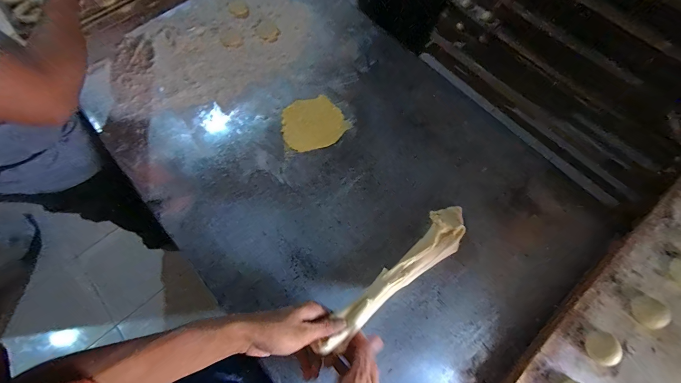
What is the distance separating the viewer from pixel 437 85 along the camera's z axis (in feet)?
2.055

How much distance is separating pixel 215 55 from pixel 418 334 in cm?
69.2

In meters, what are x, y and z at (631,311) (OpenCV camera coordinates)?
(0.442, 0.181, 0.449)

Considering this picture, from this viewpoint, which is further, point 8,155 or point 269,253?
point 8,155

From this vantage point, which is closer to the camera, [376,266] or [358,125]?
[376,266]

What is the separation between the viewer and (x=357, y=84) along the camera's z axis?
647 millimetres

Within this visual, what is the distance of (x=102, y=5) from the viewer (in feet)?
2.229

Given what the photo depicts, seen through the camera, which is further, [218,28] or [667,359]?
[218,28]

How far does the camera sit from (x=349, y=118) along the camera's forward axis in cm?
60.6

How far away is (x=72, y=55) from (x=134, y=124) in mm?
161

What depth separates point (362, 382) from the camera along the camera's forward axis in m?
0.349

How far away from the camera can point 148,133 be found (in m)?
0.598

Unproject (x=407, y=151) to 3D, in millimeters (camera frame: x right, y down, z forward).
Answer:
(131, -79, 582)

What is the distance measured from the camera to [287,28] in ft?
2.339

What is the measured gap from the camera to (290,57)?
2.215ft

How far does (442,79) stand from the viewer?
632 mm

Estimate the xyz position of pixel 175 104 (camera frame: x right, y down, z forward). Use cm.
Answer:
(-34.4, -18.1, 61.8)

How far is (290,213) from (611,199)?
587 millimetres

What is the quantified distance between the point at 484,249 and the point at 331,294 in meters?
0.278

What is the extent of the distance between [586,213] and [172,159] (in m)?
0.775

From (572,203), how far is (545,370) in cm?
29.5

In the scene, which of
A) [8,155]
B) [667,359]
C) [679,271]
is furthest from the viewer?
[8,155]

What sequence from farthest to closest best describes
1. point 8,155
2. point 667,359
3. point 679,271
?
1. point 8,155
2. point 679,271
3. point 667,359
